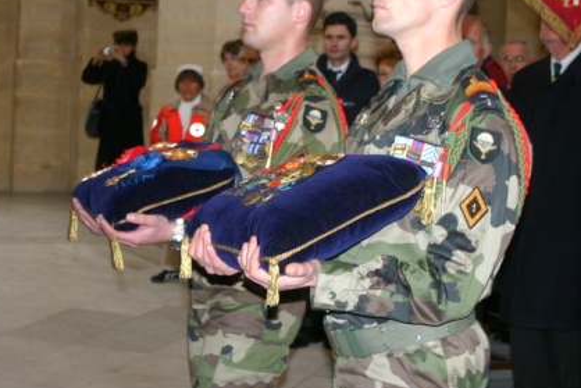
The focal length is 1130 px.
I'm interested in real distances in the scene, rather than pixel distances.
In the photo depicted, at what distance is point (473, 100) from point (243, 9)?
1.29m

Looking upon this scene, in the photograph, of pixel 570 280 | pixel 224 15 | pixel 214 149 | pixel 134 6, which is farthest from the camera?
pixel 134 6

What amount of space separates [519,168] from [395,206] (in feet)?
1.13

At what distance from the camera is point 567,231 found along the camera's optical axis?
5378 millimetres

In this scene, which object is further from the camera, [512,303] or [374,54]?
[374,54]

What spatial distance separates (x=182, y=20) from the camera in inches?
344

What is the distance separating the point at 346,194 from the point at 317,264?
19cm

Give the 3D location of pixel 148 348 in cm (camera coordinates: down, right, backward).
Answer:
(93, -86, -687)

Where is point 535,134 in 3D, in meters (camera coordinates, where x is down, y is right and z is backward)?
(-0.29, 1.19, -5.46)

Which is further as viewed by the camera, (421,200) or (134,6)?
(134,6)

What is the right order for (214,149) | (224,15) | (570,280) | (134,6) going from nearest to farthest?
(214,149), (570,280), (224,15), (134,6)

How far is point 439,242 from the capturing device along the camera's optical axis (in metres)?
2.52

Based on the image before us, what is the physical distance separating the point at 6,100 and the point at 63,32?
1.12 m

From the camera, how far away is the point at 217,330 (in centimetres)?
345

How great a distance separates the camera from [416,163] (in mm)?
2516

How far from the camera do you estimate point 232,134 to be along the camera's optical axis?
3.72 metres

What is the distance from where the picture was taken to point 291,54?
12.0 ft

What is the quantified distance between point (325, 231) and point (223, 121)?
153 cm

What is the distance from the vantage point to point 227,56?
7.65 m

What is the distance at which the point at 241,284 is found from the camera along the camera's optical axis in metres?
3.40

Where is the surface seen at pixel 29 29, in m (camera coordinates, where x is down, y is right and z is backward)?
(-2.04, -3.24, -14.00)

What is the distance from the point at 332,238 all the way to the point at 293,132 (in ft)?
3.76

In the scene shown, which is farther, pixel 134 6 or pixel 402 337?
pixel 134 6
